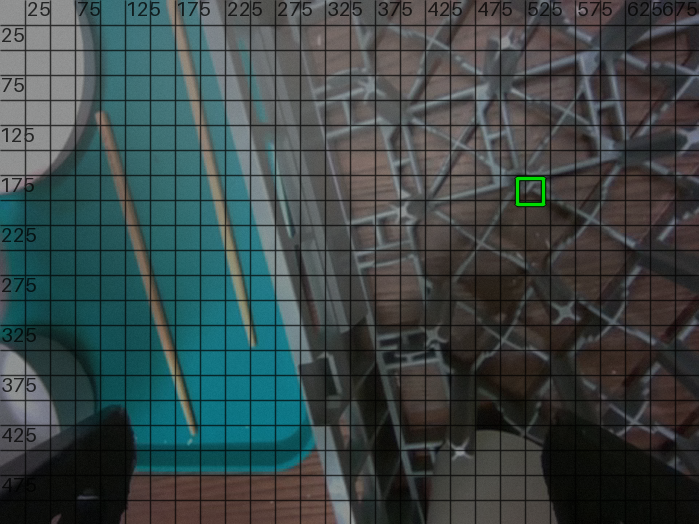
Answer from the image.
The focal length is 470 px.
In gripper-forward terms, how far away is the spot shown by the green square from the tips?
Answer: 0.178 m.
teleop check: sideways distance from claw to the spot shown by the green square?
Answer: Right 0.104 m.
